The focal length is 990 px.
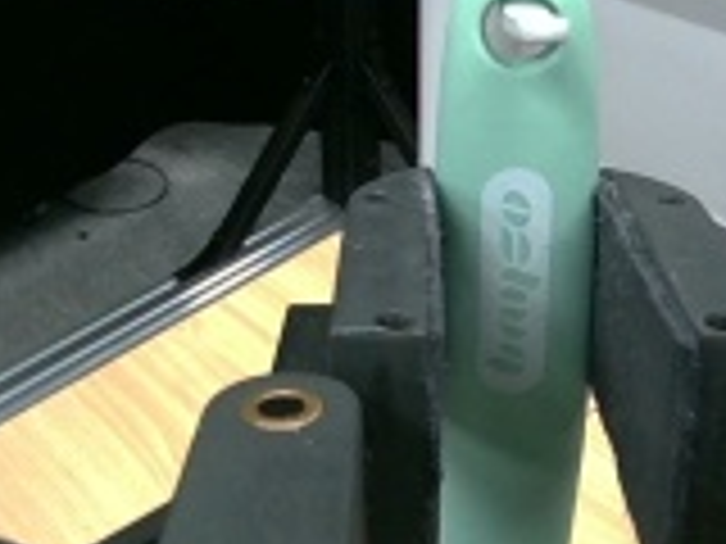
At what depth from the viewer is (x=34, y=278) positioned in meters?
1.786

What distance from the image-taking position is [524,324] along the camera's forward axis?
10.8 centimetres

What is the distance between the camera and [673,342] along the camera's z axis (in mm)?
77

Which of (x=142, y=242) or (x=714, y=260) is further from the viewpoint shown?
(x=142, y=242)

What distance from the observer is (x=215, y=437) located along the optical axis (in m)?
0.068

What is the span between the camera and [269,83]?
204.7 cm

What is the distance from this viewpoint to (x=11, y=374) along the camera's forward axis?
159.0 centimetres

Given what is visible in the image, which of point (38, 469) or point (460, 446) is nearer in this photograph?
point (460, 446)

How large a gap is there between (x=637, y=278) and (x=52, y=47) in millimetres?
1689

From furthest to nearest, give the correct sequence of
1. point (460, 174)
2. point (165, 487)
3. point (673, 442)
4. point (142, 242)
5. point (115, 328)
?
point (142, 242), point (115, 328), point (165, 487), point (460, 174), point (673, 442)

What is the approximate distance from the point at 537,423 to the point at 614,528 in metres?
0.458

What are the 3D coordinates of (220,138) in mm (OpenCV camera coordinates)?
(-303, -290, 2123)

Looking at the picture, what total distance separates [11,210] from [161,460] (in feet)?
4.181

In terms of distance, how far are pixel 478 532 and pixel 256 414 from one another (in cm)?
7.0

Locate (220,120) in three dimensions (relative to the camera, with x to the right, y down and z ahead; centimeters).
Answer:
(-28.5, -30.9, 199.7)

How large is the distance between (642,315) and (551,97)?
0.023 meters

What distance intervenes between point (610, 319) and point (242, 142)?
2.055 metres

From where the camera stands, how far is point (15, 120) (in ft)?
5.451

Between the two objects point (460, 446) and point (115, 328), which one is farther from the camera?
point (115, 328)

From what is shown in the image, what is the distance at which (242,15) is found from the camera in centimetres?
190.2

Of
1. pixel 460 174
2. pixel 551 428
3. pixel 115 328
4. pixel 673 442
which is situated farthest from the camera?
pixel 115 328

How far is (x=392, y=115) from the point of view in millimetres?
1709

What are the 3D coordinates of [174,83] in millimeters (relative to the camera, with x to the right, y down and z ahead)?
(-354, -359, 1873)
